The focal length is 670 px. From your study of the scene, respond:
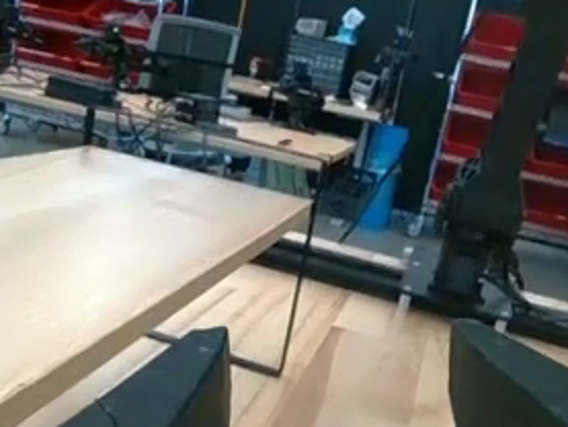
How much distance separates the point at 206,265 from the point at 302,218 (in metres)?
0.166

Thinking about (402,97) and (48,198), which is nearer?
(48,198)

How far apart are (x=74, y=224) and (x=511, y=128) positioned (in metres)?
0.464

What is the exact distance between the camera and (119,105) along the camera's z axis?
7.133 feet

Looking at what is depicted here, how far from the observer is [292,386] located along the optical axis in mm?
514

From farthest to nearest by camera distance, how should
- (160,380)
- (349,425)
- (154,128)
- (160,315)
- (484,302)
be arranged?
(154,128), (484,302), (349,425), (160,315), (160,380)

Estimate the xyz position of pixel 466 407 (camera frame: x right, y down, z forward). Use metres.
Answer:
(0.026, 0.028, 0.095)

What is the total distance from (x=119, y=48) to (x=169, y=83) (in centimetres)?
35.1

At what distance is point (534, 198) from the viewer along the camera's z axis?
14.234 ft

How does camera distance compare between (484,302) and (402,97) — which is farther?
(402,97)

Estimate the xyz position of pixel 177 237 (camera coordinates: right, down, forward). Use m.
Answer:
(-0.057, 0.013, 0.354)

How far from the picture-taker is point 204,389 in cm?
8.3

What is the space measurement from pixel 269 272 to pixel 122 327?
1.734 feet

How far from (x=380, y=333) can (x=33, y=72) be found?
7.259ft

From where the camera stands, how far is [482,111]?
432.0 cm

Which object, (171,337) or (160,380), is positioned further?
(171,337)

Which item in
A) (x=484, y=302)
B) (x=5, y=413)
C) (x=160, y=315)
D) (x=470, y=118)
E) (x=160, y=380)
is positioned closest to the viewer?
(x=160, y=380)

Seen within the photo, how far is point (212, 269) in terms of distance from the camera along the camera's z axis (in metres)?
0.318

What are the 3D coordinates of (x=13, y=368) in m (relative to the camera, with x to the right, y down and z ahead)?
(-0.079, 0.045, 0.193)

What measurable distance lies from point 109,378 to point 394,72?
164.06 inches

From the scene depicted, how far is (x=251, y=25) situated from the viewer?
189.12 inches

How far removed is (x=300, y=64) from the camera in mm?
4717

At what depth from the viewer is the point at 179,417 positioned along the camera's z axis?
7.2 cm
